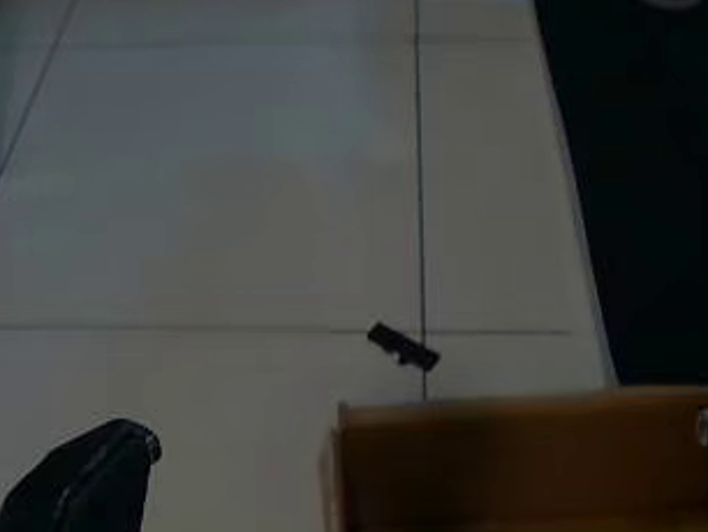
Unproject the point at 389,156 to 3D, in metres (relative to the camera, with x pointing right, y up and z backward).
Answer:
(0.044, 0.133, -1.175)

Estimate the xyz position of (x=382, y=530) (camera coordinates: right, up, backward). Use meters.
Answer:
(0.026, -0.237, -0.832)

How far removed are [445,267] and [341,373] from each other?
7.11 inches

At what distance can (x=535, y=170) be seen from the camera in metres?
1.150

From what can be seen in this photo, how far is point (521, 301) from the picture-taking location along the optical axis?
1019 mm

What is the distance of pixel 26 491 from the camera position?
3.53 inches

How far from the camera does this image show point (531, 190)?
112.6 centimetres

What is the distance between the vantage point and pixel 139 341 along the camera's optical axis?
1.000 meters

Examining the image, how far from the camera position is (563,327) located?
0.994m

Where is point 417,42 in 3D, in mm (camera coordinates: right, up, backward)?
(88, 306, -1322)

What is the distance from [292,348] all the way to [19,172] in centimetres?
44.5

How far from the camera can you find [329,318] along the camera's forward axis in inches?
39.94

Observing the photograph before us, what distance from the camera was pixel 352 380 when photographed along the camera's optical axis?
0.962 meters

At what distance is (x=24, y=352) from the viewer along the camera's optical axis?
99.4 cm
